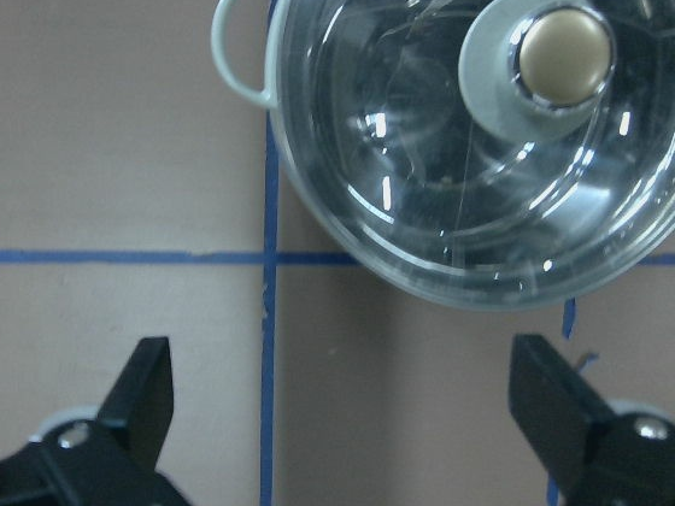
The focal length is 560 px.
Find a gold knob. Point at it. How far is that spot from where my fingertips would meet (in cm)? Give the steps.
Where the fingertips would meet: at (339, 353), depth ≈ 15.9 cm
Gold knob: at (567, 52), depth ≈ 22.6 cm
Ahead = object depth - fingertip depth = 22.6 - 15.9 = 6.7 cm
Right of the fingertips ≈ 9.6 cm
Down from the fingertips ≈ -10.5 cm
Straight-line distance = sqrt(ahead^2 + right^2 + down^2) = sqrt(6.7^2 + 9.6^2 + (-10.5)^2) = 15.7 cm
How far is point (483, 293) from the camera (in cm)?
30.5
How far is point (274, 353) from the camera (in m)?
0.445
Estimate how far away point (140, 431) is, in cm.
11.7
